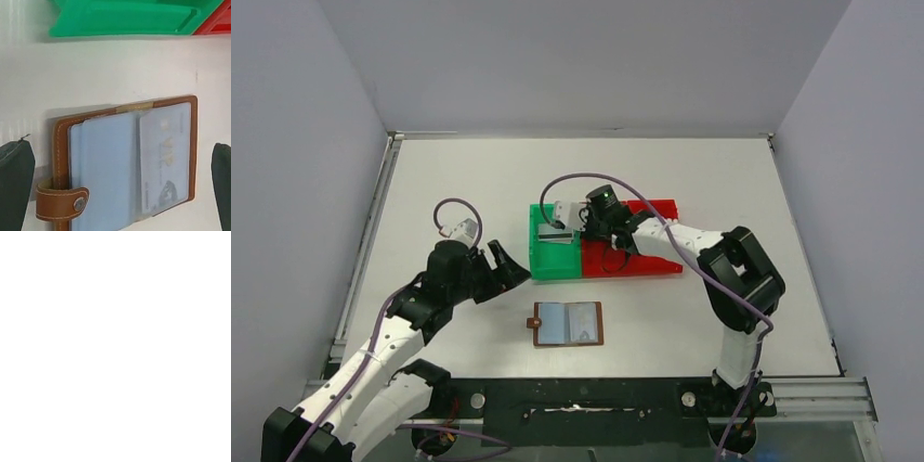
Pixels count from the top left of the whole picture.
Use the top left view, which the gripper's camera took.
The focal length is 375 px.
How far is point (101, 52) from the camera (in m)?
0.275
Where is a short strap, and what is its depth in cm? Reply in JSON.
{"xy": [62, 203], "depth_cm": 24.2}
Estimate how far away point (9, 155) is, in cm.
12.3
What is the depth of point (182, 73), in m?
0.336
